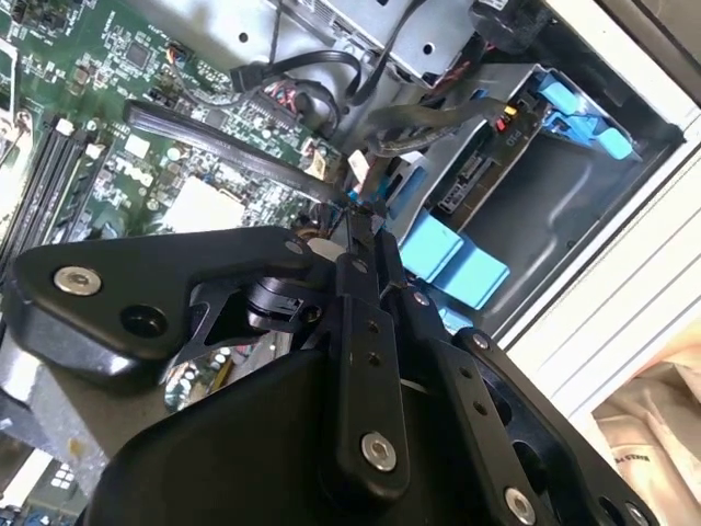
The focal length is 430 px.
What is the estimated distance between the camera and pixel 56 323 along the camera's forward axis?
62 mm

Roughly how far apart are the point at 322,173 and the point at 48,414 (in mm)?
262

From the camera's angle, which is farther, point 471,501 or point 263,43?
point 263,43

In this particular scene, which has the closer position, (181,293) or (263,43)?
(181,293)

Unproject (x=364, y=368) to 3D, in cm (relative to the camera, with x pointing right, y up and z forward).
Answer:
(0.3, -2.0, 8.0)

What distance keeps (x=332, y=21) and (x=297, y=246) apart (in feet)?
0.619

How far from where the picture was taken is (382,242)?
0.148 meters

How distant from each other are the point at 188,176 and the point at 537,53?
0.231m

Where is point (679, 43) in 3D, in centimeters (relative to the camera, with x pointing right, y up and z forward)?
(11.9, 7.8, 15.4)

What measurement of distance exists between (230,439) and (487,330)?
18.0 cm

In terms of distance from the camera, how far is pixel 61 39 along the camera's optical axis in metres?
0.267

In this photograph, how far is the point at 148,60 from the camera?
275 millimetres

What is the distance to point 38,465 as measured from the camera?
301 millimetres

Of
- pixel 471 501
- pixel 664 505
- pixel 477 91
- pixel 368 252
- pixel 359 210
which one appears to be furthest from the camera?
pixel 664 505

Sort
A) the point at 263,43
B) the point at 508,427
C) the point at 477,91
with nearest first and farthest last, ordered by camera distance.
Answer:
the point at 508,427
the point at 477,91
the point at 263,43

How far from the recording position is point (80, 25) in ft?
0.868

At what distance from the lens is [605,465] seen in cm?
8.7

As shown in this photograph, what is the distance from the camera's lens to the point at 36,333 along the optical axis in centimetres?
6.3

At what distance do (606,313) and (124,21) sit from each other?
0.458 metres

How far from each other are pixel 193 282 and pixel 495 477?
6.2cm

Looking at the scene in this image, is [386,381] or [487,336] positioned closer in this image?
[386,381]

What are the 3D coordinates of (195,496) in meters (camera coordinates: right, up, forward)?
(-0.019, -0.030, 0.054)

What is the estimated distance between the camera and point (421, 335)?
4.21 inches
